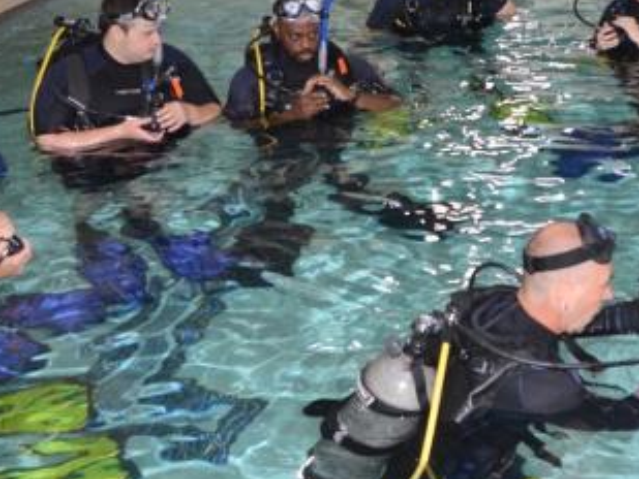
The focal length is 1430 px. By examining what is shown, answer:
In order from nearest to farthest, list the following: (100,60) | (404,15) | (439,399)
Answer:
1. (439,399)
2. (100,60)
3. (404,15)

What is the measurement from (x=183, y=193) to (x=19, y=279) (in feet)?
3.02

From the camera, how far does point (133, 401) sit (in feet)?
13.2

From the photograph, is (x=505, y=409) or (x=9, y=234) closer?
(x=505, y=409)

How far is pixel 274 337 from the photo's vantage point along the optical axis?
4.38 m

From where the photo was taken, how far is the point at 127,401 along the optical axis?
4.01m

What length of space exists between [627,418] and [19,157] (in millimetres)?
3524

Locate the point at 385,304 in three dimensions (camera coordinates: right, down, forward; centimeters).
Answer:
(21, 21, 459)

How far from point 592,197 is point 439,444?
233cm

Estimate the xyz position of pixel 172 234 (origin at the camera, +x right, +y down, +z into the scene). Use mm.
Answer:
(-522, -19, 5181)

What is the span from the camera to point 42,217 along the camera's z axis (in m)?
5.40

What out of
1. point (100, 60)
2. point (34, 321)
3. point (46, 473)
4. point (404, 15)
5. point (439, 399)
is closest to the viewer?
point (439, 399)

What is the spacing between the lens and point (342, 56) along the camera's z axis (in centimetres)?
614

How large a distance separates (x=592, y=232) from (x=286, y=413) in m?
1.18

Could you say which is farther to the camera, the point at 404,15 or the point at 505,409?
the point at 404,15

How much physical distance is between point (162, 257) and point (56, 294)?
0.44 meters

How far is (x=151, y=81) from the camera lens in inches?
226

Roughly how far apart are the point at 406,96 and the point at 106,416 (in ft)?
10.5

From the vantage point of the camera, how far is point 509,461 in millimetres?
3404

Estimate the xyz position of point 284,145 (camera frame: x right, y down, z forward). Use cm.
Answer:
(-14, -39, 599)

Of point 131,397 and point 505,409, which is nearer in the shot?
point 505,409

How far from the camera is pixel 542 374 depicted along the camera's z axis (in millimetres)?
3242

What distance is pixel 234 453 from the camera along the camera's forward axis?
147 inches
